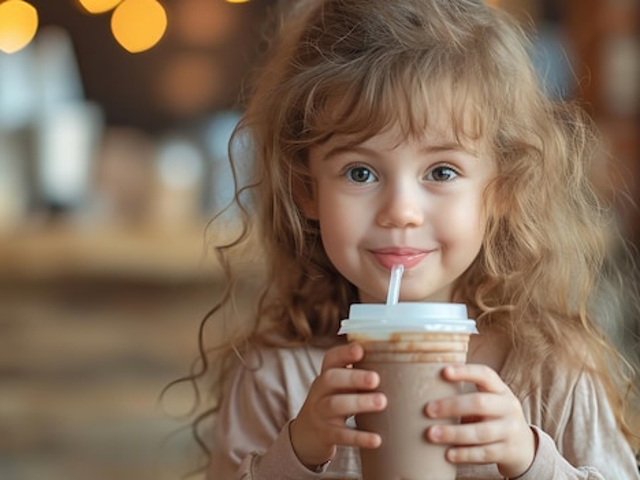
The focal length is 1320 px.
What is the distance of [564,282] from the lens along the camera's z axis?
1.63 meters

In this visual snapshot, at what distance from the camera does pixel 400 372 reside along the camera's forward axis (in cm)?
123

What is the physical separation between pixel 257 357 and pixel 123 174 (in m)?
3.39

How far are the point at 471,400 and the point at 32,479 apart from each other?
3.47 m

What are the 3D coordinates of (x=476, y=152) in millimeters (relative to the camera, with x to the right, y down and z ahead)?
(176, -98, 1482)

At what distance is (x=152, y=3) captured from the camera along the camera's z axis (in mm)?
5508

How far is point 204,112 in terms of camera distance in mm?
6323

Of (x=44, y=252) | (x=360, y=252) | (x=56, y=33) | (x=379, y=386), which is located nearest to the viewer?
(x=379, y=386)

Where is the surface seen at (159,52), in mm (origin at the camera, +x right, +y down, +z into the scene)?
(-791, -923, 6508)

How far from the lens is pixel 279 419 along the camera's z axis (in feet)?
5.44

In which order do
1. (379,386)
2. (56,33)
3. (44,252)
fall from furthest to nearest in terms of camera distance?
(56,33), (44,252), (379,386)

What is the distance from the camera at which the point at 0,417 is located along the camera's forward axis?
4.44 meters

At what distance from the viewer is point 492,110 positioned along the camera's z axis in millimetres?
1501

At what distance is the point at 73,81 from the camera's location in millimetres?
6029

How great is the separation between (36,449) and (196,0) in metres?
2.87

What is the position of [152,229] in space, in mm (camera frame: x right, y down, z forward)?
(-570, -37, 4495)

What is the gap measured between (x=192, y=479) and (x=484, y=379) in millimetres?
2719

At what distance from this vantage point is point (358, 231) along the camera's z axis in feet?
4.78

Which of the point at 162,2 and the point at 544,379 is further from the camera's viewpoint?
the point at 162,2

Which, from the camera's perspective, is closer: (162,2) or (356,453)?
(356,453)

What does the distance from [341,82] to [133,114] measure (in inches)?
191

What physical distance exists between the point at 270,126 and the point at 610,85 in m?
3.22
